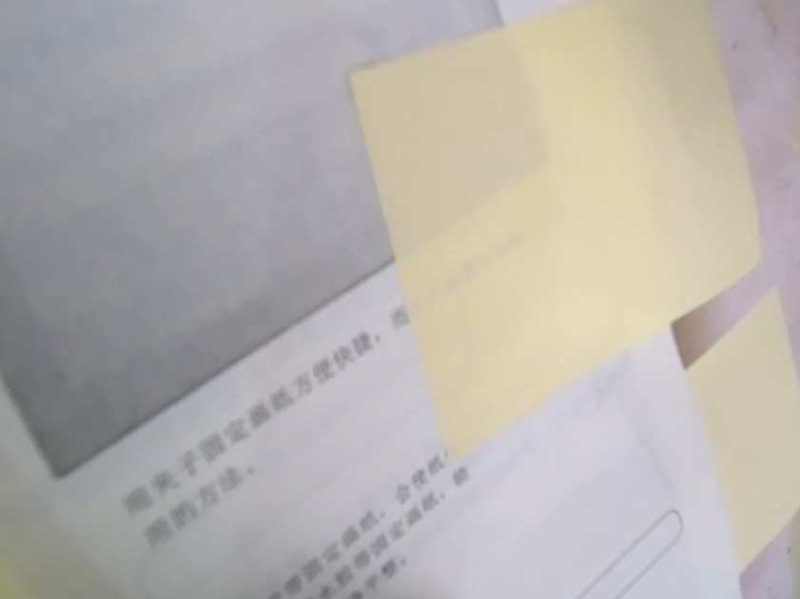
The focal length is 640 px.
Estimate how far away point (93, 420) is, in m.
0.06
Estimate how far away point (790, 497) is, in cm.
19.0
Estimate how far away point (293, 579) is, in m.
0.08
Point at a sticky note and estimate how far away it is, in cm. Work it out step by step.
Position in the image: (555, 144)
Edges: (521, 21), (613, 357)
Apparent size = sqrt((613 - 521)^2 + (357 - 21)^2) = 348 px
Actual size ≈ 5.3 cm
Depth = focal length * actual size / apparent size = 640 * 5.3 / 348 = 9.7 cm
